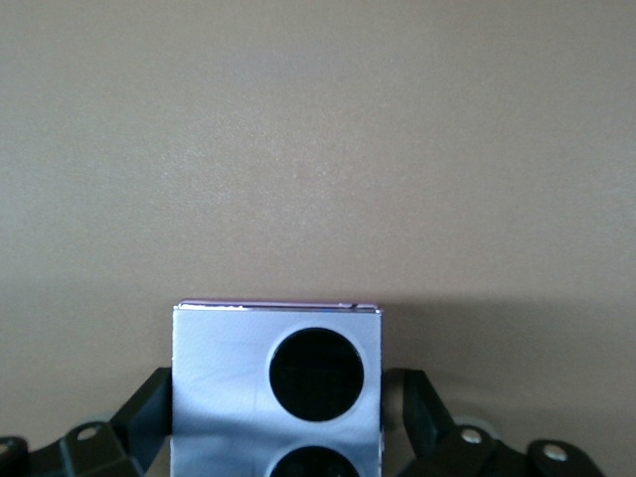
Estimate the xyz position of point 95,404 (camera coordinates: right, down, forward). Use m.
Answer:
(-0.090, 0.066, 0.153)

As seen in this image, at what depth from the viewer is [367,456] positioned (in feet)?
0.420

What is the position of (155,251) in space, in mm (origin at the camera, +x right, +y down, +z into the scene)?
(-66, 5, 154)

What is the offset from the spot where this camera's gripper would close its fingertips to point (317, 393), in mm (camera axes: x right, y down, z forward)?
(10, -9, -37)

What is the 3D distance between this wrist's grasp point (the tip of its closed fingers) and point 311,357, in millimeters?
42

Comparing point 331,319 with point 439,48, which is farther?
point 439,48

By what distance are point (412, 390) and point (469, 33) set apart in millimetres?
138

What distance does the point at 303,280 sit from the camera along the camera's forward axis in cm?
15.0

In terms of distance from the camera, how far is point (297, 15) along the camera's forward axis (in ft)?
0.509

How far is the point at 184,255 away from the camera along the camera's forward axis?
153 millimetres

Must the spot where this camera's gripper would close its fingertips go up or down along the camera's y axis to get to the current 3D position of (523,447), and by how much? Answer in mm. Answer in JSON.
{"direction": "down", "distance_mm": 18}

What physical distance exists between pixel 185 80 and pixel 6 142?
0.080 metres

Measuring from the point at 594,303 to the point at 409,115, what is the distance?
0.328ft

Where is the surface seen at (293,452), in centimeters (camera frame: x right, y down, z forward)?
(-0.9, 7.1, 12.8)

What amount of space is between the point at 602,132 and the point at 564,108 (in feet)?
0.055

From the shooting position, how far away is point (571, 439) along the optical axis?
142mm

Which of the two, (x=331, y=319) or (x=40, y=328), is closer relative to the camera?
(x=331, y=319)

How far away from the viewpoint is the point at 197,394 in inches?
5.19

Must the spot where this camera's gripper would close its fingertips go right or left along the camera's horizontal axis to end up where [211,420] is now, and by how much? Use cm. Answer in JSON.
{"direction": "left", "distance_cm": 2.7}

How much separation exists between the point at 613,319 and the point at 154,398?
0.168 metres

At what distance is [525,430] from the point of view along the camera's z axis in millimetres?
143

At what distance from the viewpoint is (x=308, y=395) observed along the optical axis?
0.127 m

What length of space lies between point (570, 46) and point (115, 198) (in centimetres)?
19.0

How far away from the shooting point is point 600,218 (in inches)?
5.69
